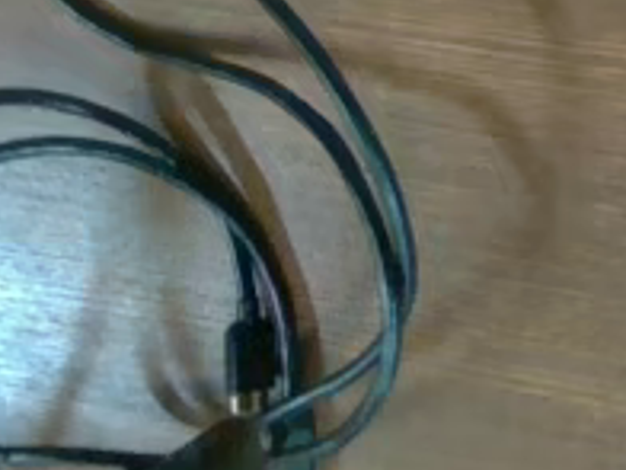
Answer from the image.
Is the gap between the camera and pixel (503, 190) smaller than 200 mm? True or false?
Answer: false
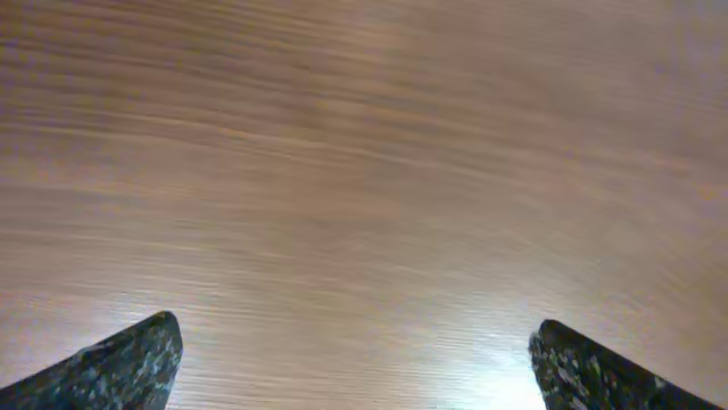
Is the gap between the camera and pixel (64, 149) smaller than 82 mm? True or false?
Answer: false
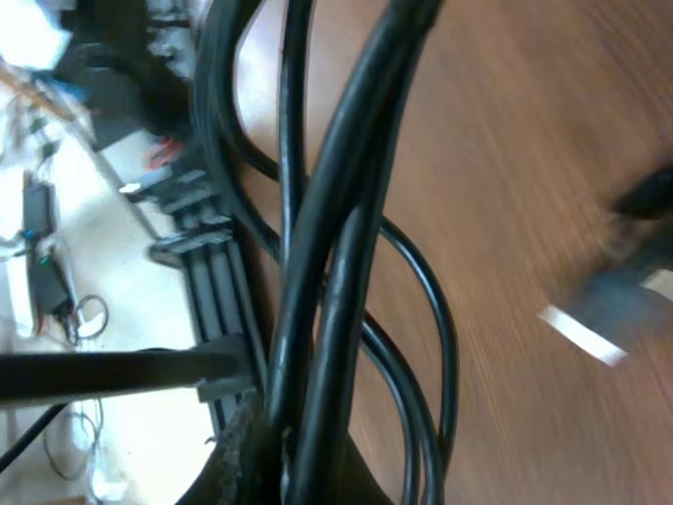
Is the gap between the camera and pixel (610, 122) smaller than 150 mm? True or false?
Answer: false
